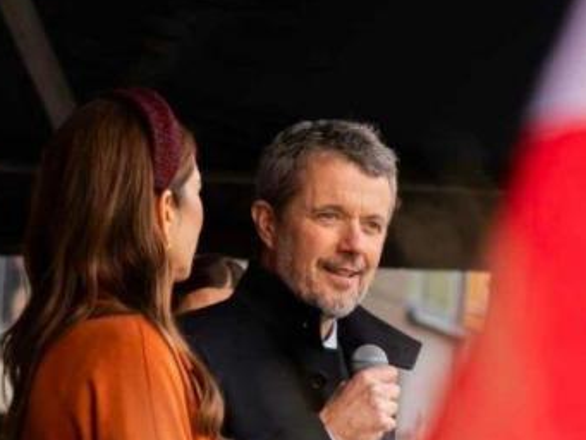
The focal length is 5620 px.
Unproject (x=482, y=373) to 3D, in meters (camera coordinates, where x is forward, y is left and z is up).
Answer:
(3.93, -0.13, -0.11)

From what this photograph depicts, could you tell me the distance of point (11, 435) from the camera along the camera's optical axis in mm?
6546

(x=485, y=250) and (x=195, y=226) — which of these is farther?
(x=485, y=250)

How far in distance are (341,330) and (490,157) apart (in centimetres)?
333

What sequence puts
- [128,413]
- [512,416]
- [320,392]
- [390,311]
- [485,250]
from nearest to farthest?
[512,416] → [128,413] → [320,392] → [485,250] → [390,311]

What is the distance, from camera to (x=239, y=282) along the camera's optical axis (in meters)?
7.93

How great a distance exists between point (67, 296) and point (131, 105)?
29 centimetres

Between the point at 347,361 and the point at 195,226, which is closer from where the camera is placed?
the point at 195,226

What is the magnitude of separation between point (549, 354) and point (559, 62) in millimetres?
222

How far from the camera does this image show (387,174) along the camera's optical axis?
7.99 m

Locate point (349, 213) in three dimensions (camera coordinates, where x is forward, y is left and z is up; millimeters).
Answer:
(7883, -80, 8)

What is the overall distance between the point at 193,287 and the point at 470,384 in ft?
18.3

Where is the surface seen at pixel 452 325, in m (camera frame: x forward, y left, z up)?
(35.01, -1.00, -0.66)

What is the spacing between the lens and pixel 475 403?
3.92 meters

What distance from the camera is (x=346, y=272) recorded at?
7.87 metres

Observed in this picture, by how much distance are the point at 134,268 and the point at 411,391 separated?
3.42 metres

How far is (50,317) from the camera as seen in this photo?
21.0 ft

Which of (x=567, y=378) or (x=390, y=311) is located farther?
(x=390, y=311)

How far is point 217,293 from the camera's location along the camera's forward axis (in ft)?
30.6

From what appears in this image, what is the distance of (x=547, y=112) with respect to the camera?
4.01m

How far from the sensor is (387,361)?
25.5ft

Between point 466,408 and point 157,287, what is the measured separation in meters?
2.46

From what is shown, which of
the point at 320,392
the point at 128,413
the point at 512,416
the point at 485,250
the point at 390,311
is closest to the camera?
the point at 512,416
